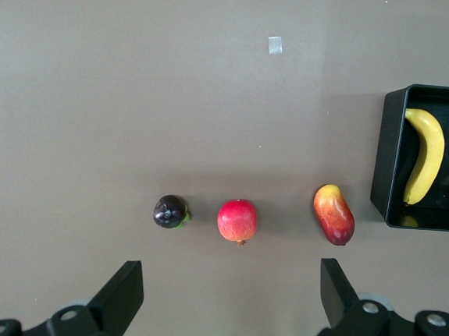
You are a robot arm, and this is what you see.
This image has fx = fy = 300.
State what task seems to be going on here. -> A robot seems to be sorting fruit on a table into a container.
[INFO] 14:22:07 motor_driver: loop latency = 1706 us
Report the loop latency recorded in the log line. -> 1706 us
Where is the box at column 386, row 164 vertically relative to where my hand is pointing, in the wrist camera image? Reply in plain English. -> 0.8 cm up relative to the gripper axis.
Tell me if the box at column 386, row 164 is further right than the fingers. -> Yes.
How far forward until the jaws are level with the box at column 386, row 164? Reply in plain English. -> 36.6 cm.
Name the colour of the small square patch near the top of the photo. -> The small square patch is white.
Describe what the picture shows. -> Seen from above, a mangosteen-like dark fruit, a pomegranate and a mango lie in a row on a grey surface, with a banana in a black box at the right and two dark gripper fingers at the bottom.
